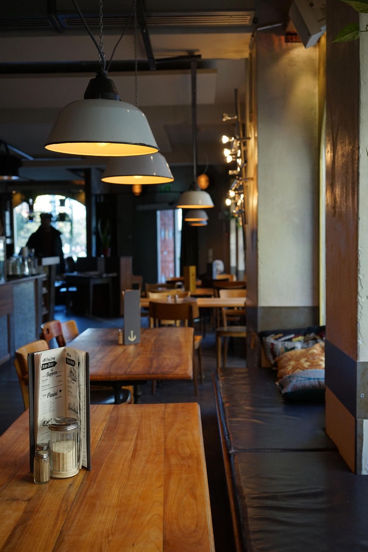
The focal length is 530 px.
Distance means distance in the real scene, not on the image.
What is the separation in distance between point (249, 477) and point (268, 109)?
3.31 metres

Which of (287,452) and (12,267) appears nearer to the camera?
(287,452)

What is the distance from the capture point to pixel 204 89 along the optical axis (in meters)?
6.70

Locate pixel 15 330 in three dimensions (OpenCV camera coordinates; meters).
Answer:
(-2.25, 0.72, 7.09)

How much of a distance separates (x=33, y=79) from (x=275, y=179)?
10.5 ft

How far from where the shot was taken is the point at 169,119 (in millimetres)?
8336

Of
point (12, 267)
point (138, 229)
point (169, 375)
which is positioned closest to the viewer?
point (169, 375)

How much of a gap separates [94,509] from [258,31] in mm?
4287

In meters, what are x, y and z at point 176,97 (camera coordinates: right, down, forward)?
(-0.09, -2.38, 7.07)

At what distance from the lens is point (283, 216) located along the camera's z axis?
4.66 meters

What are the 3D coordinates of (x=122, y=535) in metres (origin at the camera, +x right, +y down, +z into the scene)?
(-0.14, 0.58, 1.18)

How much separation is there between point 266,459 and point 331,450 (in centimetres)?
35

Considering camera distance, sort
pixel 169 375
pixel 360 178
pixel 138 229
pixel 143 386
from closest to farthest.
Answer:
pixel 360 178 → pixel 169 375 → pixel 143 386 → pixel 138 229

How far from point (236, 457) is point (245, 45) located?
3873mm

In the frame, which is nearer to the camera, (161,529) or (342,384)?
(161,529)

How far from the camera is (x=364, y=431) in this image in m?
2.36

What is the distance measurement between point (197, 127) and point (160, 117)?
1179 millimetres

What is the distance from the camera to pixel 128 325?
362cm

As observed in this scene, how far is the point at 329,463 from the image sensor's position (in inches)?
96.3

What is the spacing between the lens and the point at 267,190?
4641 millimetres

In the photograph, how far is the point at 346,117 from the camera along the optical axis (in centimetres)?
246

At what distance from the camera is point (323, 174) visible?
4594 mm

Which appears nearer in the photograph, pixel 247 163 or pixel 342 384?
pixel 342 384
